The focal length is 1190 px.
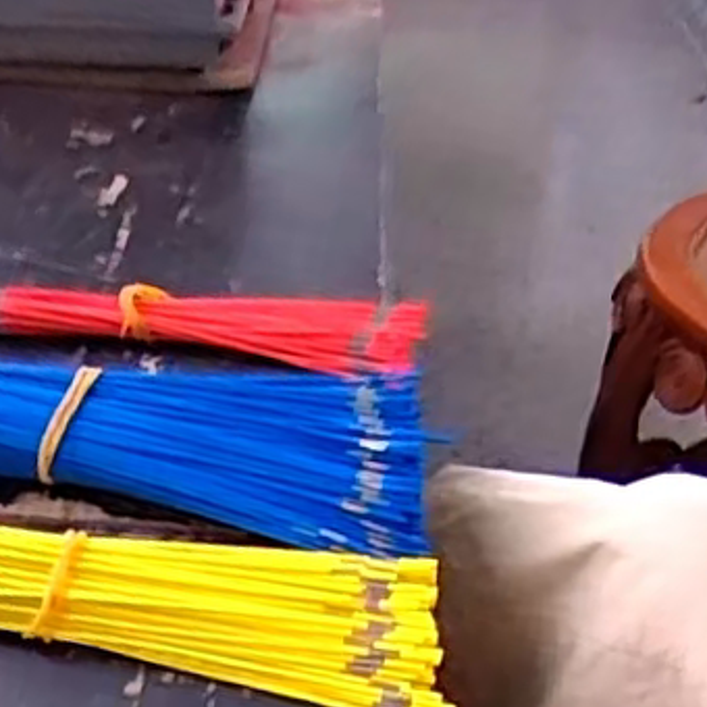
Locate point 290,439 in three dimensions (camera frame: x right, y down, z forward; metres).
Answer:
(-0.028, 0.037, 0.516)

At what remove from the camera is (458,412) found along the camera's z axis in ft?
5.294

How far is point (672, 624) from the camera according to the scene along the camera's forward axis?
0.469 m

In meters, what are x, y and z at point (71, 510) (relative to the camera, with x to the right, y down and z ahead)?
(-0.121, 0.067, 0.507)

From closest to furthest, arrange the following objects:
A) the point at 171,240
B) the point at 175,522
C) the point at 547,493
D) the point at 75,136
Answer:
the point at 175,522 → the point at 547,493 → the point at 171,240 → the point at 75,136

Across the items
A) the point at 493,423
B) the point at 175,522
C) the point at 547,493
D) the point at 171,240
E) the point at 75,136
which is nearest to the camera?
the point at 175,522

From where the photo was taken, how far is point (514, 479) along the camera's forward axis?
577mm

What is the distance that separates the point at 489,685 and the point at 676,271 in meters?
0.530

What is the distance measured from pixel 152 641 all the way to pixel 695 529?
0.218m

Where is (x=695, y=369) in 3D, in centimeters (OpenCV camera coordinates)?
(27.7, 1.2, 98.7)

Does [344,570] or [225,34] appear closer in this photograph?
[344,570]

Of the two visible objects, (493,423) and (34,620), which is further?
(493,423)

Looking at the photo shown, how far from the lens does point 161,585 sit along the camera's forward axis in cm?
45.4

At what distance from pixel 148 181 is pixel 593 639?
39.9 cm

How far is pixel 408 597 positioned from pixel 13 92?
542mm

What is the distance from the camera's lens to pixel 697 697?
45.8 centimetres

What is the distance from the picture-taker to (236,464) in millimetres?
503

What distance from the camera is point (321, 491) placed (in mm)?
498

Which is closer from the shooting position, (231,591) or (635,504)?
(231,591)

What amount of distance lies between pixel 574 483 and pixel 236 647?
184mm

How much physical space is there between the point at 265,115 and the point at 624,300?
416mm

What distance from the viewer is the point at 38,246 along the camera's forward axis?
674mm

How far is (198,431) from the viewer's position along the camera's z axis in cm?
51.4
